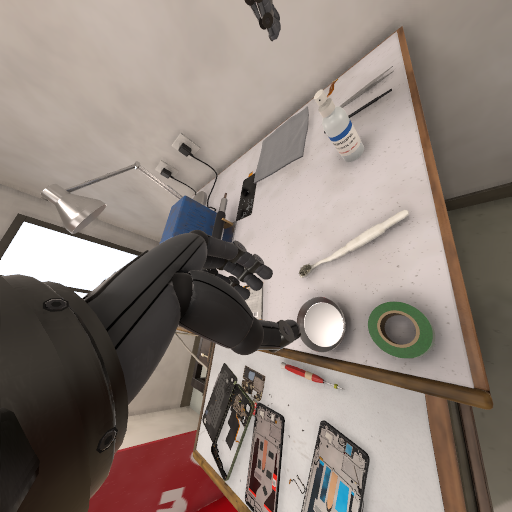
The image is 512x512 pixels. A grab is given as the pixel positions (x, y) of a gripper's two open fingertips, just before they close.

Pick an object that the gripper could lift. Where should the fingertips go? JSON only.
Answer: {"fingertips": [[390, 363], [410, 296]]}

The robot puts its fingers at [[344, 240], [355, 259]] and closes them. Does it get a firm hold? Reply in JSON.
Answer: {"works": true}

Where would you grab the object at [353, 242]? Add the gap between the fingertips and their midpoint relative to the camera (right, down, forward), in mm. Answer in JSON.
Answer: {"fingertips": [[342, 242], [350, 259]], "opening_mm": 35, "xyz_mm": [148, -9, 319]}

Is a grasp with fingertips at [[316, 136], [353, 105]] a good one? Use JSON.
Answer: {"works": false, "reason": "misses"}

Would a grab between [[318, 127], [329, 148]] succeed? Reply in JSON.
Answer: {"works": false, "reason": "misses"}

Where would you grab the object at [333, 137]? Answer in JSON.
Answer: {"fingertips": [[313, 125], [345, 95]]}

